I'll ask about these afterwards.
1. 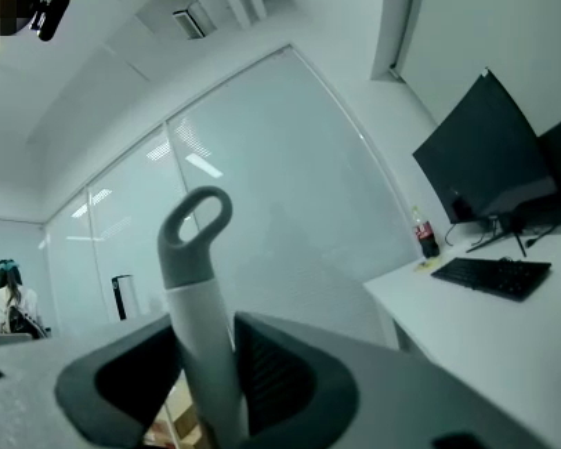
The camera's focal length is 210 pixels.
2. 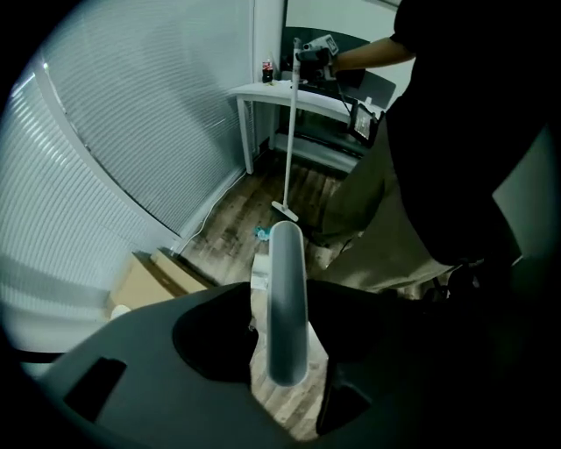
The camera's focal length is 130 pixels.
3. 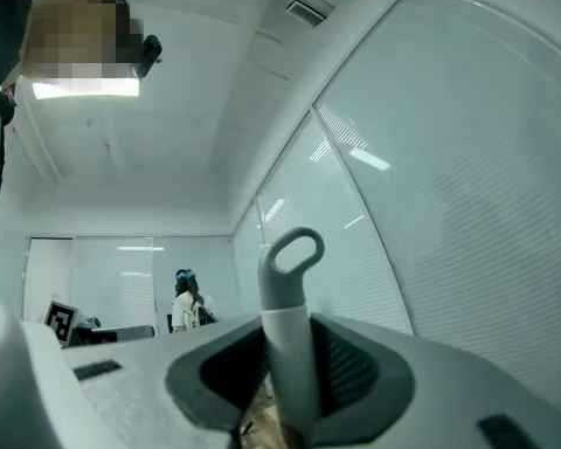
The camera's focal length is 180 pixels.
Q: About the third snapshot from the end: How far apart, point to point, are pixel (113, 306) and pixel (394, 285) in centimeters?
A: 194 centimeters
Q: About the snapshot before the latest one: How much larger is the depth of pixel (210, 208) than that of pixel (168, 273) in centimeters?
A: 48 centimeters
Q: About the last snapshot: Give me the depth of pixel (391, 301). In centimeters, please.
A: 66 centimeters
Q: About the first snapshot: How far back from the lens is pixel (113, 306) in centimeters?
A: 133 centimeters
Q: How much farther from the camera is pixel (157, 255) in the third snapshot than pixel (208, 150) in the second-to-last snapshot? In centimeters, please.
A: 142 centimeters
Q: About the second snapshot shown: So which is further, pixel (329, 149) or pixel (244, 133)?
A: Pixel (329, 149)
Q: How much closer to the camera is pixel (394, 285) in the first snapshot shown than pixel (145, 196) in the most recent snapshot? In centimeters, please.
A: 158 centimeters
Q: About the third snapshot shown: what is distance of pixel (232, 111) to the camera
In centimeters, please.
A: 216 centimeters
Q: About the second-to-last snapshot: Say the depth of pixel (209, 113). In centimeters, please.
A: 61 centimeters
